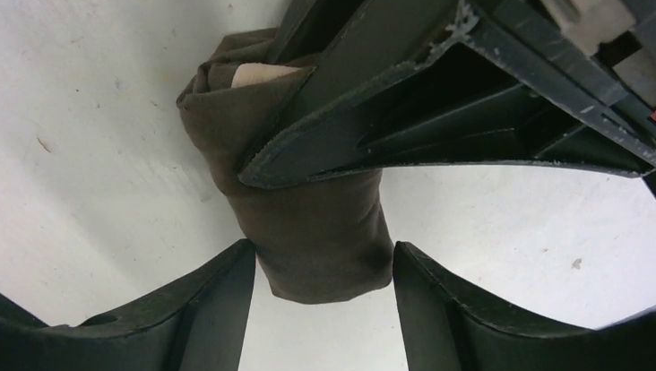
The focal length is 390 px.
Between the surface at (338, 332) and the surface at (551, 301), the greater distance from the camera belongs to the surface at (551, 301).
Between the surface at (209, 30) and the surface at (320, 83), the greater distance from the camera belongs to the surface at (209, 30).
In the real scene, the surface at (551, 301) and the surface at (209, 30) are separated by 357 millimeters, point to point.
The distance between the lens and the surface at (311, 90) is 91 millimeters.
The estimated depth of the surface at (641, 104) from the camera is 93 millimeters.
